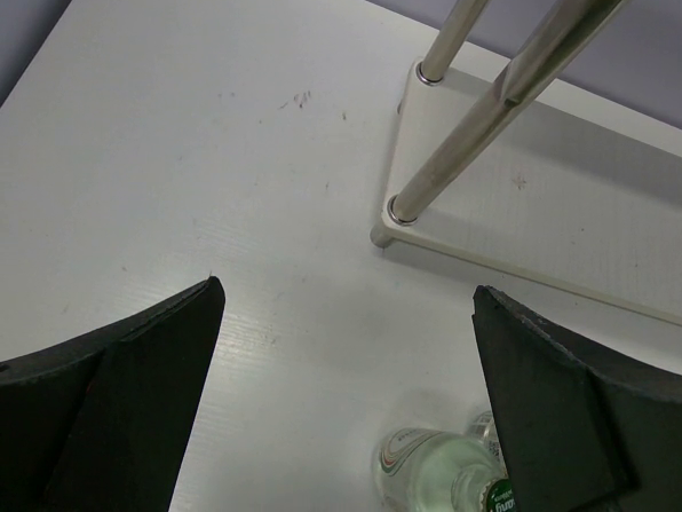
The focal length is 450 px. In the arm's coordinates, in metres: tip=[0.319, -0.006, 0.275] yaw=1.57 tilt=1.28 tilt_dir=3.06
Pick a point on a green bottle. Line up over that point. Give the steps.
Green bottle: at (428, 471)
Where the gripper would land: (272, 371)
Gap right in the picture: about 0.093 m
Gap up in the picture: about -0.068 m
Picture right, in the arm's axes = (cos(yaw), sin(yaw)) = (cos(1.57), sin(1.57)) = (0.001, 1.000)
Picture up, in the arm's axes = (-sin(yaw), cos(yaw)) = (-1.000, 0.001)
Move = gap right * picture right + gap up * picture up = 0.093 * (0.001, 1.000) + (-0.068) * (-1.000, 0.001) = (0.068, 0.093) m
New position = tip + move = (0.319, -0.006) + (0.068, 0.093) = (0.387, 0.087) m
Distance to move = sqrt(0.068^2 + 0.093^2) = 0.115 m
Lined up before moving (within 0.02 m)? 0.115 >= 0.02, so no
